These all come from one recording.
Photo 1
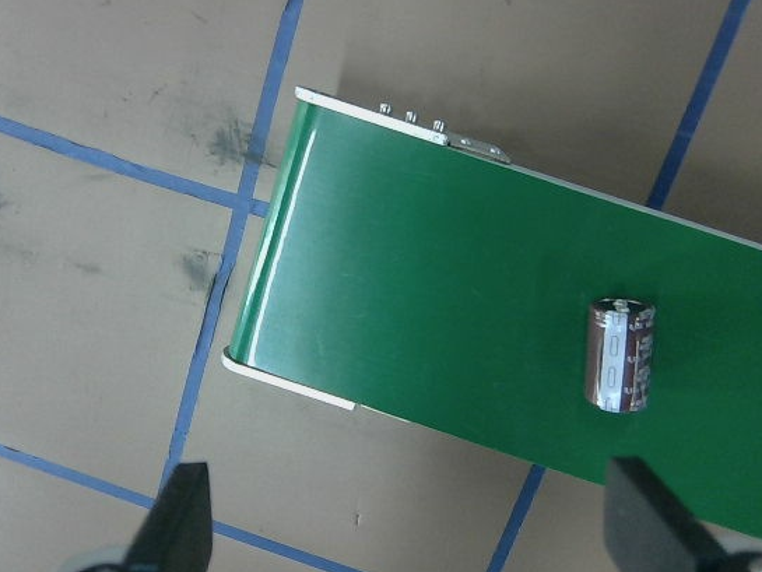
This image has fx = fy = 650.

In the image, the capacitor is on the right.
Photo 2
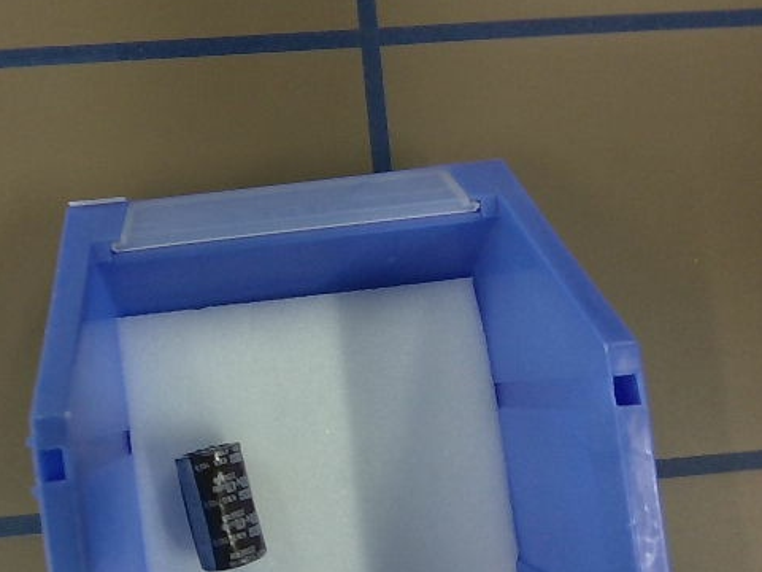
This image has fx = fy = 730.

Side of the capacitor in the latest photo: left.
